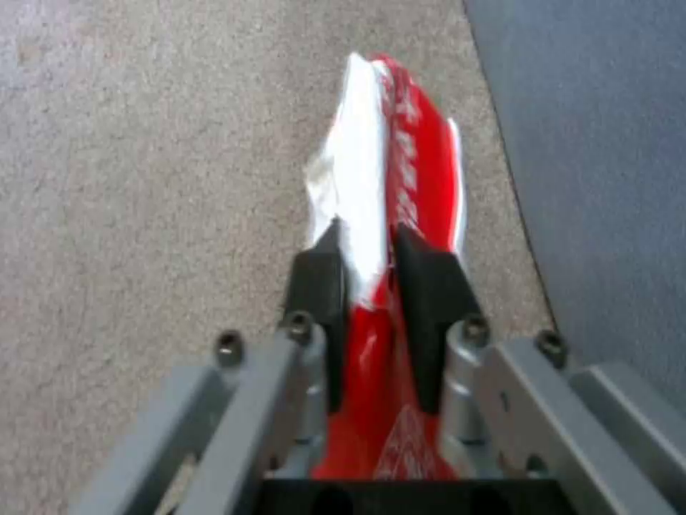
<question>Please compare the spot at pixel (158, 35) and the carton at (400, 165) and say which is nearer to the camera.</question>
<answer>the carton at (400, 165)</answer>
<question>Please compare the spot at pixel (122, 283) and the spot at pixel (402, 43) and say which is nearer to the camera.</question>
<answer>the spot at pixel (122, 283)</answer>
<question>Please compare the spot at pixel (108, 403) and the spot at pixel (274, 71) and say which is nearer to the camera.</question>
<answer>the spot at pixel (108, 403)</answer>
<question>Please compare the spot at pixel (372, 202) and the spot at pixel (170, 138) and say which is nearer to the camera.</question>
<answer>the spot at pixel (372, 202)</answer>
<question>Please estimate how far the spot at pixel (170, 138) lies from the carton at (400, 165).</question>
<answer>11.8 cm</answer>
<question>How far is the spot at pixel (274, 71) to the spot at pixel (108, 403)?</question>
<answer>14.9 cm</answer>
